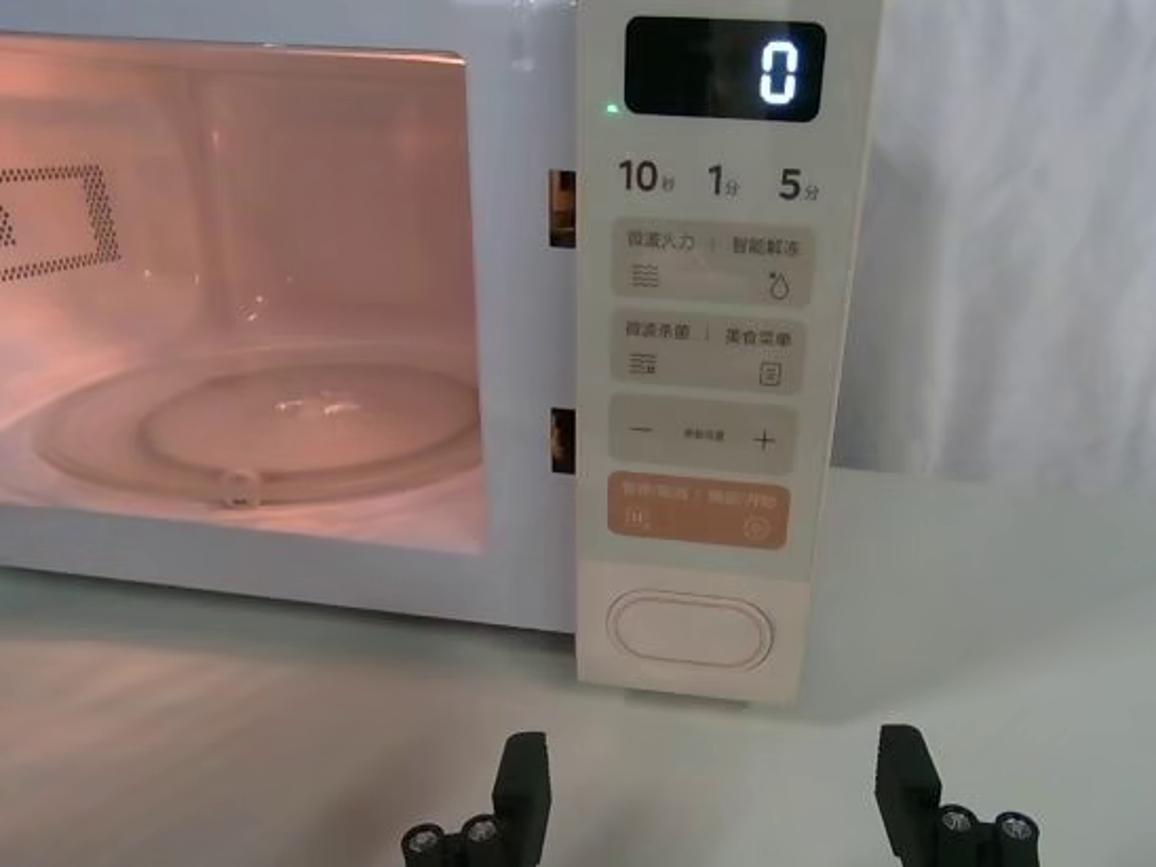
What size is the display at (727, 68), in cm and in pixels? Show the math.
Physical size ≈ 5.2 cm
Edges: (625, 65), (821, 72)
Size in pixels = √((821 - 625)² + (72 - 65)²) = 196 px
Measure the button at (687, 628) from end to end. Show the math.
Physical size ≈ 5.7 cm
Edges: (607, 621), (771, 637)
Size in pixels = √((771 - 607)² + (637 - 621)²) = 165 px
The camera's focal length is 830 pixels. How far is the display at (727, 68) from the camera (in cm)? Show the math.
Distance = focal length · physical size / size in pixels = 830 · 5.2 / 196 = 22.0 cm
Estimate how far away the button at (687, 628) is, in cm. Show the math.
Distance = focal length · physical size / size in pixels = 830 · 5.7 / 165 = 28.7 cm
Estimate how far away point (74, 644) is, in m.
0.33
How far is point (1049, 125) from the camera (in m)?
0.52
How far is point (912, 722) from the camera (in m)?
0.32
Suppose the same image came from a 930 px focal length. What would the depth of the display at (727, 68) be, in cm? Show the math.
Distance = focal length · physical size / size in pixels = 930 · 5.2 / 196 = 24.7 cm
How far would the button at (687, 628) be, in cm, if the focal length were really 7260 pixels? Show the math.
Distance = focal length · physical size / size in pixels = 7260 · 5.7 / 165 = 250.8 cm
